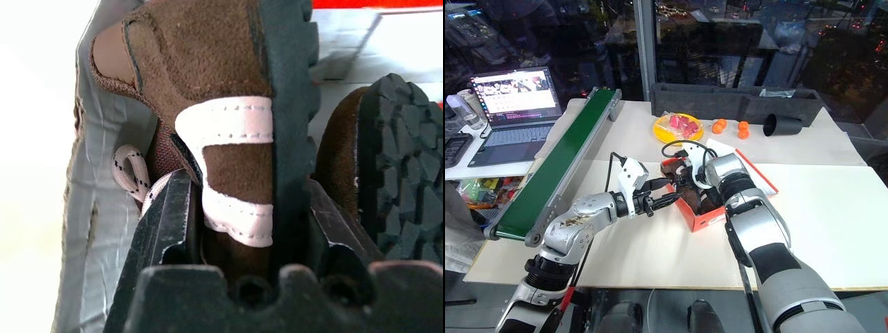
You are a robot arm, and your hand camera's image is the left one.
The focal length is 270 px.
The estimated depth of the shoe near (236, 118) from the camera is 0.061 m.
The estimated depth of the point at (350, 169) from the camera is 0.095 m.
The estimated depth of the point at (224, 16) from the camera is 0.060 m.
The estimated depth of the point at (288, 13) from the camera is 0.059 m.
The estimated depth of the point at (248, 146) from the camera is 0.061 m.
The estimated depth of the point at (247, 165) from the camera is 0.062 m.
